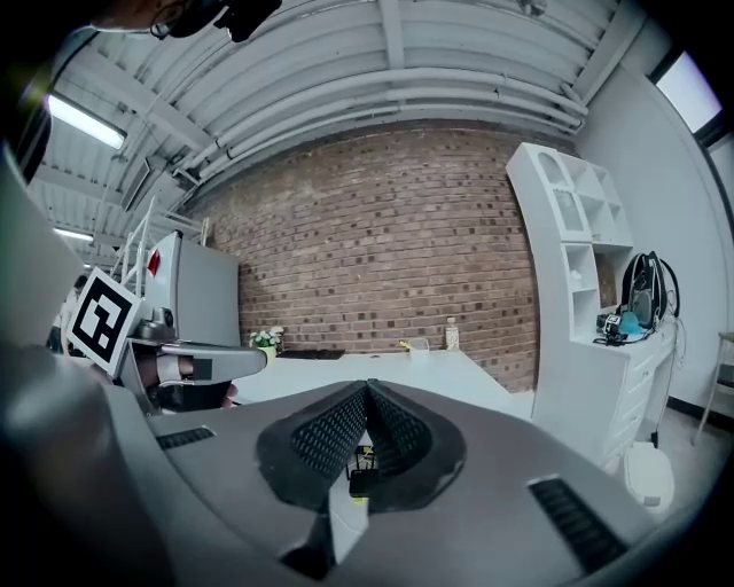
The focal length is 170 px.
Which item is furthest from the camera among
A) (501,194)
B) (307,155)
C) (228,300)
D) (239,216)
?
(239,216)

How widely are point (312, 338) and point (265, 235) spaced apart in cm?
87.1

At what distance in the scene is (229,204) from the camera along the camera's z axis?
1306 mm

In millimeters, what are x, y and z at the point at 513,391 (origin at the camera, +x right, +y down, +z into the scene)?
(935, 623, 838)

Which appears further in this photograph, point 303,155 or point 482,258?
point 303,155

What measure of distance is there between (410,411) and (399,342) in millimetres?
963

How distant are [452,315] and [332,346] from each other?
75.4cm

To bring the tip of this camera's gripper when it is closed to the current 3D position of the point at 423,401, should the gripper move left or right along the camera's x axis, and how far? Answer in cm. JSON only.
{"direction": "right", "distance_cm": 3.5}

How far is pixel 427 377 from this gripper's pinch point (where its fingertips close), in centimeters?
60.0

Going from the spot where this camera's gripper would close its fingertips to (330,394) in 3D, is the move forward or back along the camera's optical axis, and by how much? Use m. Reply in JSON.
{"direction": "back", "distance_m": 0.022}

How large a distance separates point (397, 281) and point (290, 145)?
1.566 meters

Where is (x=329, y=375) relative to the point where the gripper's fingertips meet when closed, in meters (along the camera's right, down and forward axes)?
(-0.160, 0.298, 0.600)

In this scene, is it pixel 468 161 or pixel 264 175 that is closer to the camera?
pixel 468 161

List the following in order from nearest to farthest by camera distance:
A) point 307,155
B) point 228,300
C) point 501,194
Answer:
point 501,194 < point 228,300 < point 307,155

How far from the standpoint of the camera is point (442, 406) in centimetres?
7.2

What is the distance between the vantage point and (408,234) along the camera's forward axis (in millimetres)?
1004

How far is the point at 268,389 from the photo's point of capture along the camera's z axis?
22.14 inches

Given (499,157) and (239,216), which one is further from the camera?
(239,216)

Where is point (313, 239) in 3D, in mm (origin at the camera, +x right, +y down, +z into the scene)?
(-368, -379, 1114)

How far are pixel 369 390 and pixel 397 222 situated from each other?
3.493ft

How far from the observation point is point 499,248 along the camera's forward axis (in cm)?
90.0

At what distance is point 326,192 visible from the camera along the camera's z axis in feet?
3.660

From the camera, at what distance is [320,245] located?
1.103m

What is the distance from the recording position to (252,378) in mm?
649

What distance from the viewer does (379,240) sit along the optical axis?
1035 millimetres

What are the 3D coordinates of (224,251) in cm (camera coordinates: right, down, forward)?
(-130.0, -39.3, 128.2)

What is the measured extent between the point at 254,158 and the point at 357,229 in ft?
4.606
